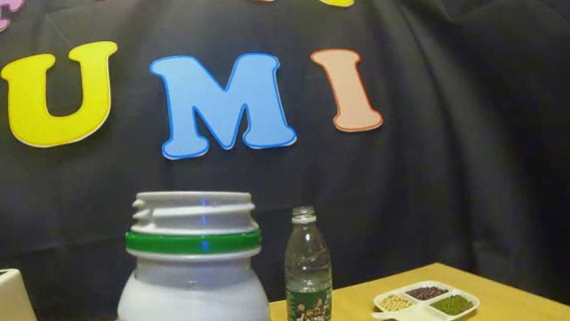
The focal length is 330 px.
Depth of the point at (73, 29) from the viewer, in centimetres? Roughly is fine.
Approximately 68 centimetres.
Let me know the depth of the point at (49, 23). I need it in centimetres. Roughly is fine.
I'd estimate 66 centimetres.
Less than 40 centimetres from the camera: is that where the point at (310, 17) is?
No.
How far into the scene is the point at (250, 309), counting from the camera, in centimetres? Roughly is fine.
Approximately 8 centimetres.
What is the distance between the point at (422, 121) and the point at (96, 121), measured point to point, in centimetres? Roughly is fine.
About 89 centimetres apart.
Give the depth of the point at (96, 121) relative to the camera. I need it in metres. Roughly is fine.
About 0.66 metres.
